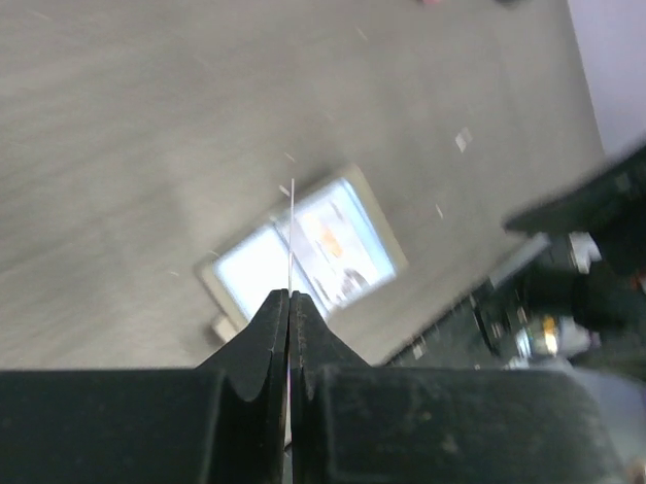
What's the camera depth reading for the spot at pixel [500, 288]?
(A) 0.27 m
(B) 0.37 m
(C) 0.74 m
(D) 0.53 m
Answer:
(D) 0.53 m
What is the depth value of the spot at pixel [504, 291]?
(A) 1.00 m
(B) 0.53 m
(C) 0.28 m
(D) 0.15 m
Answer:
(B) 0.53 m
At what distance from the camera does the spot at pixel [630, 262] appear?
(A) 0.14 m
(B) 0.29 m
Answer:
(B) 0.29 m
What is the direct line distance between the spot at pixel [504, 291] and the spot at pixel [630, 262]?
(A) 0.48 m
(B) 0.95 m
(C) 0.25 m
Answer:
(C) 0.25 m
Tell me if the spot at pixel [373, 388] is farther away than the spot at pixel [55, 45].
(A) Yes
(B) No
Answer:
(B) No
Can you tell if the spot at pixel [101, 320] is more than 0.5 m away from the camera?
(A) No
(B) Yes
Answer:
(A) No
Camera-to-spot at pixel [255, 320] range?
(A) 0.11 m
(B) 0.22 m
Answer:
(A) 0.11 m
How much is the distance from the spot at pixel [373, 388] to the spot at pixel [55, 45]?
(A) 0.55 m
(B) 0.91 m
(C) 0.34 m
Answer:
(C) 0.34 m
